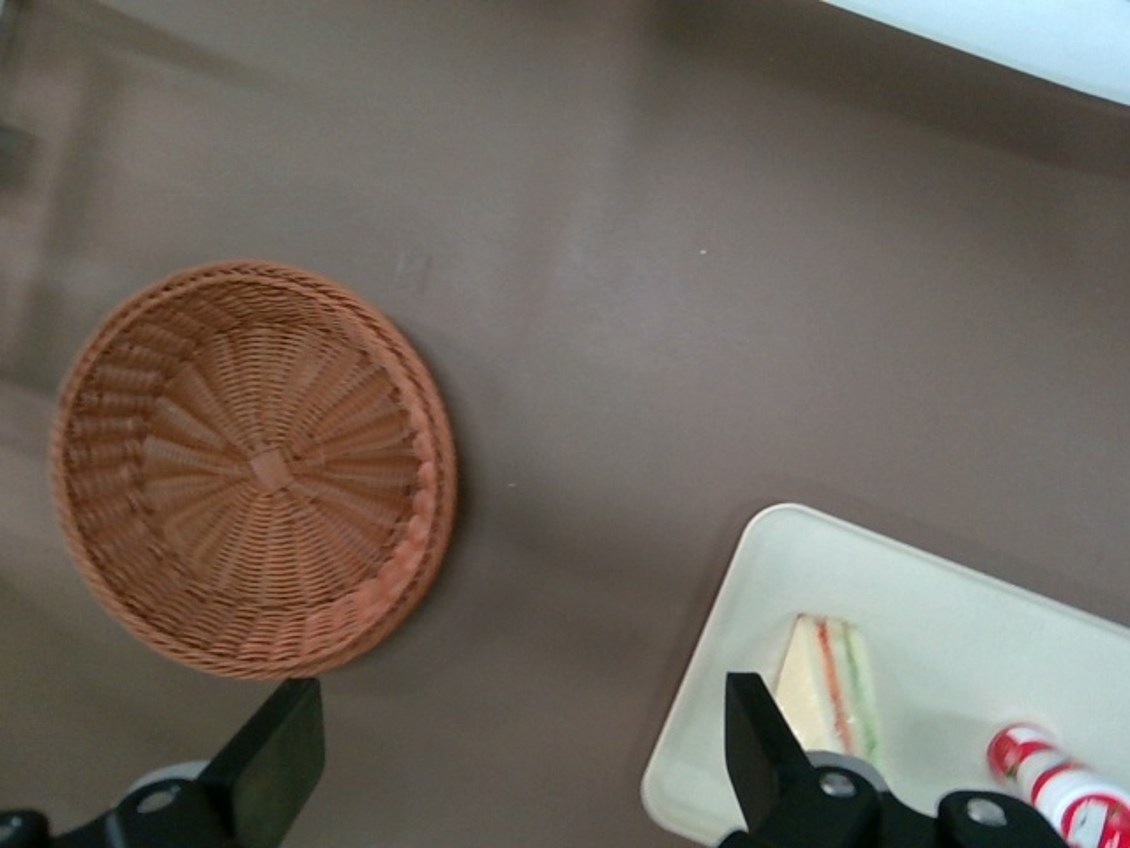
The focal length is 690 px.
Question: Which way should the wrapped sandwich slide to reach the farther side edge of the photo, right or left?
Answer: Left.

Question: Turned upside down by a half turn, would the image show the cream tray seen at [954, 619] in its right half?
Answer: No.

Question: Does the wrapped sandwich lie within pixel columns width / 2 to width?
Answer: Yes.

Question: Suppose the picture is shown in a mirror. Does the reddish-brown wicker basket seen at [248, 467] then appear on the right?
Answer: Yes.

